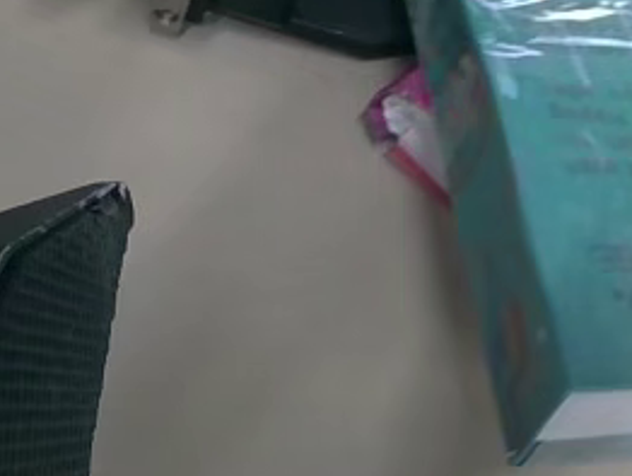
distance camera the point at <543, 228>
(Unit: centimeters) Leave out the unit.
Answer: 17.1
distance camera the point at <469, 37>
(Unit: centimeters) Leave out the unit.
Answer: 19.8
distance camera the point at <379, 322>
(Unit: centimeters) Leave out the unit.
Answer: 21.3
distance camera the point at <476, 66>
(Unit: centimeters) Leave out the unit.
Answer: 19.5
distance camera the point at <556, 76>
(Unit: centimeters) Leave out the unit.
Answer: 19.3
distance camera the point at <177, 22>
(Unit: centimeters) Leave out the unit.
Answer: 24.0
